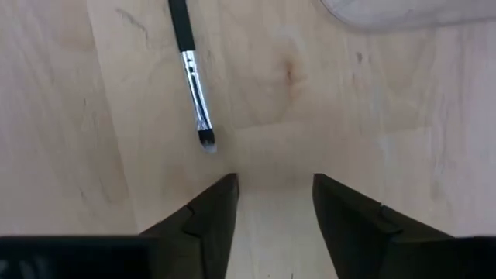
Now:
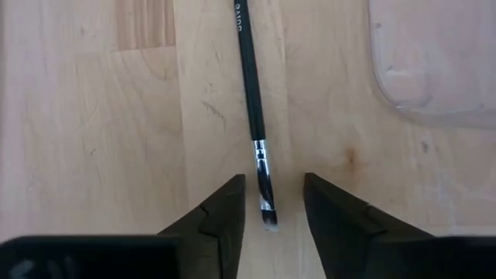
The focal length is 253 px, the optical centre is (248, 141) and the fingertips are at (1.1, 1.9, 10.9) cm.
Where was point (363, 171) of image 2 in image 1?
[301, 85]
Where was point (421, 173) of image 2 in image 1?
[356, 84]
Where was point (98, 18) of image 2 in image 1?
out of view
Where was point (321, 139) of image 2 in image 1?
[257, 53]
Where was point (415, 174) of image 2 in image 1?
[351, 86]
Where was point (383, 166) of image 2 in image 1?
[321, 79]
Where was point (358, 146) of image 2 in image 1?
[296, 59]
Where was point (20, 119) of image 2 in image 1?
out of view
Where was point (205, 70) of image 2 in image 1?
out of view
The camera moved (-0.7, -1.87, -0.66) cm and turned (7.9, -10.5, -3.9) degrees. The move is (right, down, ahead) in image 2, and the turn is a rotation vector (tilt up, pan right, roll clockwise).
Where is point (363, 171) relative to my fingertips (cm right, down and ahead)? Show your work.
In image 1: (301, 85)
Lens distortion: small
Corrected for the turn = (301, 85) rotated by (-7.9, 10.5, 3.9) degrees = (353, 124)
Parallax in y = 124 - 171 = -47 px
Pixels from centre = 124 - 141 = -17 px
Depth = (focal length * move down - pixels from centre * move ahead) / parallax = (253 * (-1.87) - (-17) * (-0.66)) / (-47) = (-473.11 - 11.22) / (-47) = -484.33 / (-47) = 10.3 cm
Right of the camera = (x - centre x) * depth / focal length = (363 - 248) * 10.3 / 253 = 4.7 cm
Down from the camera = (y - centre y) * depth / focal length = (171 - 141) * 10.3 / 253 = 1.2 cm
From the fingertips = (right, down, depth) - fingertips = (4.7, 1.2, 10.3) - (1.1, 1.9, 10.9) = (3.6, -0.7, -0.6) cm
Is that point where the fingertips would close? maybe
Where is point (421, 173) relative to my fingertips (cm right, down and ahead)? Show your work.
In image 1: (356, 84)
Lens distortion: small
Corrected for the turn = (356, 84) rotated by (-7.9, 10.5, 3.9) degrees = (416, 126)
Parallax in y = 126 - 173 = -47 px
Pixels from centre = 126 - 141 = -15 px
Depth = (focal length * move down - pixels from centre * move ahead) / parallax = (253 * (-1.87) - (-15) * (-0.66)) / (-47) = (-473.11 - 9.9) / (-47) = -483.01 / (-47) = 10.3 cm
Right of the camera = (x - centre x) * depth / focal length = (421 - 248) * 10.3 / 253 = 7.0 cm
Down from the camera = (y - centre y) * depth / focal length = (173 - 141) * 10.3 / 253 = 1.3 cm
From the fingertips = (right, down, depth) - fingertips = (7.0, 1.3, 10.3) - (1.1, 1.9, 10.9) = (5.9, -0.6, -0.6) cm
Is that point where the fingertips would close? no
